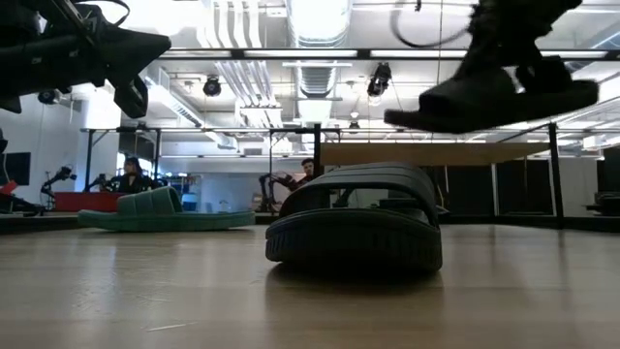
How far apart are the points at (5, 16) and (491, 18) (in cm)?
56.6
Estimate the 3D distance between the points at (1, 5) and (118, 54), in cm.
14.8
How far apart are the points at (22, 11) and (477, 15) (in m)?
0.58
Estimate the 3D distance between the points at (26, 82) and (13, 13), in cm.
8.4
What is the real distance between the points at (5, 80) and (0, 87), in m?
0.01
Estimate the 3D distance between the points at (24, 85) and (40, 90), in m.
0.02
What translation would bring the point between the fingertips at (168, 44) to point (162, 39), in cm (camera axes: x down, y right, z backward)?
-0.4, -0.6, 0.4
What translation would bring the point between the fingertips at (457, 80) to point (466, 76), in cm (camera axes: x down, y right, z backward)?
-0.5, 0.9, 0.3
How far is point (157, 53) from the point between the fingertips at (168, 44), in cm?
1.8
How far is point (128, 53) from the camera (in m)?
0.38
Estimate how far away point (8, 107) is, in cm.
38.4
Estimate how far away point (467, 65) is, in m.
0.38
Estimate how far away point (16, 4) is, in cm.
37.9
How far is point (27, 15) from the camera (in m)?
0.39
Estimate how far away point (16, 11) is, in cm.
37.8
